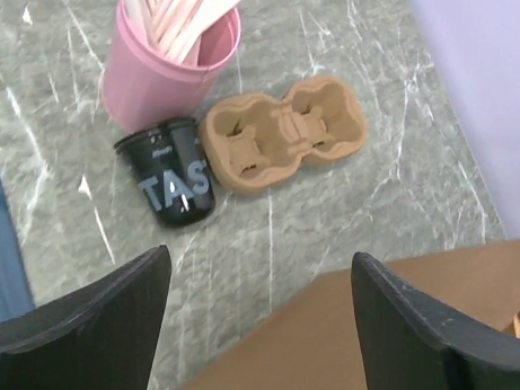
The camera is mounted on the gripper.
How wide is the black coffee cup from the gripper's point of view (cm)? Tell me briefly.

A grasp on the black coffee cup requires a jaw opening of about 7.2 cm.

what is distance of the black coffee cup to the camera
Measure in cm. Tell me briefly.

The black coffee cup lies at roughly 42.0 cm from the camera.

